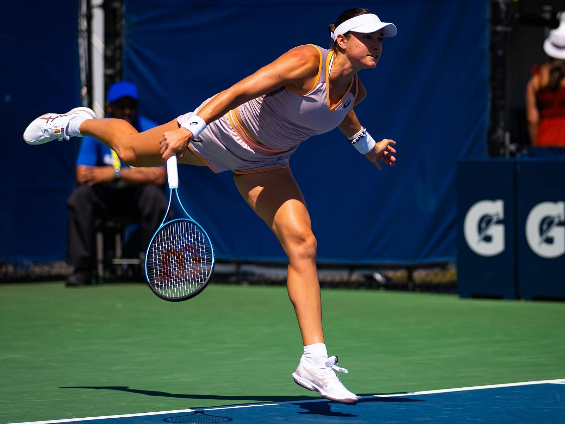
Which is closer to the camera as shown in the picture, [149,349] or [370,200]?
[149,349]

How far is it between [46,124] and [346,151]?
8696 mm

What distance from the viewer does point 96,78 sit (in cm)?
2343

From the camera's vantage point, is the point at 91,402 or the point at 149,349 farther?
the point at 149,349

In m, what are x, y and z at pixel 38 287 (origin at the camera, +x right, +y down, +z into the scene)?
(-2.36, 0.73, 21.57)

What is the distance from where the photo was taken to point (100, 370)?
40.8 feet

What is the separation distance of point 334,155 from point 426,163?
1.04 metres

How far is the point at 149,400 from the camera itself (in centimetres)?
1057

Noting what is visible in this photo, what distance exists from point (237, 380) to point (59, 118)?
5.83ft

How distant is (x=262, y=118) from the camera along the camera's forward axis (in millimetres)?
10719

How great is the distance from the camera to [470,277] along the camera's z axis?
62.5ft

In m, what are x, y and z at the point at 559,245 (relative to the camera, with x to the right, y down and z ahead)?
(2.26, 0.27, 18.18)

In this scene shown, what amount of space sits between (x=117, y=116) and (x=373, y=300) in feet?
9.76

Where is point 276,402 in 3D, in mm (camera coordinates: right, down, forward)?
(-27, 893, 10438)

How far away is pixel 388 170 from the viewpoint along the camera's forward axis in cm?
2047

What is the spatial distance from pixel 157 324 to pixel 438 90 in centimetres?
472

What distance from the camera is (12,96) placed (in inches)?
859

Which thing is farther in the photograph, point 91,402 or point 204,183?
point 204,183

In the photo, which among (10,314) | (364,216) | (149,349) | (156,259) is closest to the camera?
(156,259)

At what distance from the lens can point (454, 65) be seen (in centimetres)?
1993

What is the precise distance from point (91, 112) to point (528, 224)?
678cm

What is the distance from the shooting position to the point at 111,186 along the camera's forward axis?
21.0 meters

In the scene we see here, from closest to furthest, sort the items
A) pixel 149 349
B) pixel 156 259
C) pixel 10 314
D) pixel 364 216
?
pixel 156 259 < pixel 149 349 < pixel 10 314 < pixel 364 216
